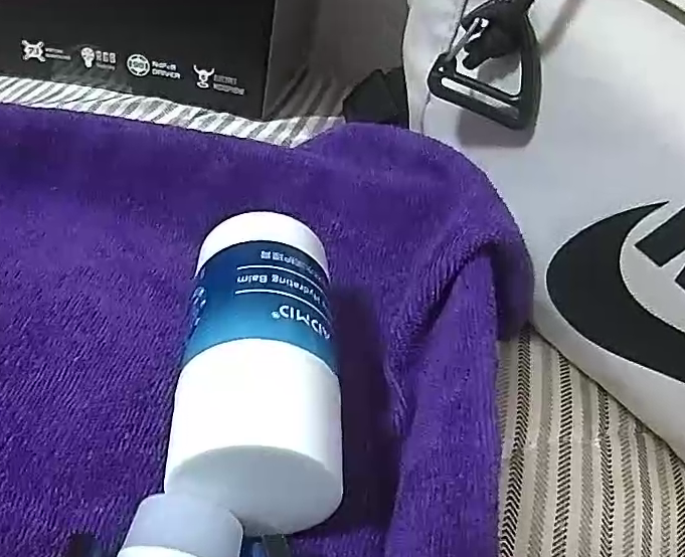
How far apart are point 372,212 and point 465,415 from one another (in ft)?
0.25

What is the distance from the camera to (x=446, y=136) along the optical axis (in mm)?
200

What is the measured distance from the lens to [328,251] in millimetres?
189

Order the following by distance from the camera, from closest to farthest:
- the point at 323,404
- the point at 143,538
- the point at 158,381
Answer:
the point at 143,538 < the point at 323,404 < the point at 158,381

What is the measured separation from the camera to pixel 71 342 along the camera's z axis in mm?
156

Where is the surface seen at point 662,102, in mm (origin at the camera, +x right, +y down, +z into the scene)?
(91, -51, 152)

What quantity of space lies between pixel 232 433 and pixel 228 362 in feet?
0.06

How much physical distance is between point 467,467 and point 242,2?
225 millimetres

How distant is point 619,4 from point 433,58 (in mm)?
69

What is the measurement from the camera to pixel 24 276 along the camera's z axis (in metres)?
0.17

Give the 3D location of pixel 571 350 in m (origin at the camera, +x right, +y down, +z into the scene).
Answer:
(0.077, 0.020, 0.195)

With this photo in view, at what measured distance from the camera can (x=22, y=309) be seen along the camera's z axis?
0.16m

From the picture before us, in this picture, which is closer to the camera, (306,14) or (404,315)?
(404,315)

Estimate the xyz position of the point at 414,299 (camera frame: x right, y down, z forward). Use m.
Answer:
(0.020, 0.005, 0.174)

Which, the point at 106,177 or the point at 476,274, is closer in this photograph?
the point at 476,274

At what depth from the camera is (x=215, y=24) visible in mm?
269

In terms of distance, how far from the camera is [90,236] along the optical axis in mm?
191

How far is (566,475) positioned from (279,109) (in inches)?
8.80

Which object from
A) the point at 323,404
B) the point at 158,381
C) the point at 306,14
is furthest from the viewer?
the point at 306,14

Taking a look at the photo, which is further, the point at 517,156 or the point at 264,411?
the point at 517,156

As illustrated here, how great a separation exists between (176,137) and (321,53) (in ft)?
0.63

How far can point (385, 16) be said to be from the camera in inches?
13.15

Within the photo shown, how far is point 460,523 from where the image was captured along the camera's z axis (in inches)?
4.29
